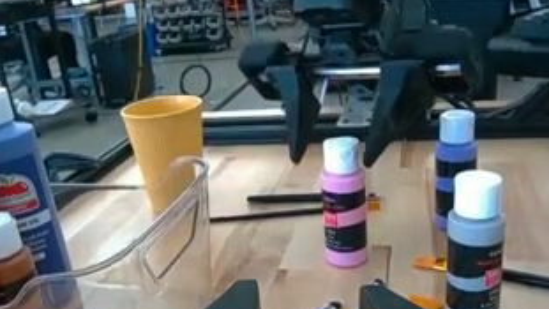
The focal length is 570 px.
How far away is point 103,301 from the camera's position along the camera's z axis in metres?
0.30

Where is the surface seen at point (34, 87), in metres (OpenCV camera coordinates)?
(-1.625, -0.450, 3.868)

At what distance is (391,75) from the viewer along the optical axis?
0.39 meters

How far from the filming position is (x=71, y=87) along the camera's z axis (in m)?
4.00

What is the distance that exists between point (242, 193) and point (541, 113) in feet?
1.27

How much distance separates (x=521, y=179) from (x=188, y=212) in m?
0.34

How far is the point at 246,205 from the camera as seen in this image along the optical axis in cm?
49.7

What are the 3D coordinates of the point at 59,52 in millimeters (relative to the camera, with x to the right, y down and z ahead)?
(-1462, -690, 3906)

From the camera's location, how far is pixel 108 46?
389.9 cm

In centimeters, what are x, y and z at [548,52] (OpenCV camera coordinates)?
(38.3, -14.2, 82.5)

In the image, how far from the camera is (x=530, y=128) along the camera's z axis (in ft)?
2.21

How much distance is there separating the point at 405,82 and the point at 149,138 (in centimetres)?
27.7

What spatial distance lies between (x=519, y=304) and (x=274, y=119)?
386 millimetres

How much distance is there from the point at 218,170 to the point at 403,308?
49.8 centimetres

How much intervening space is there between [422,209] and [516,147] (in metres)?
0.21

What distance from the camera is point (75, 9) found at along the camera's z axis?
3867mm

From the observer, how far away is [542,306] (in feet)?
1.15

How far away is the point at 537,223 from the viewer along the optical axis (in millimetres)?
463
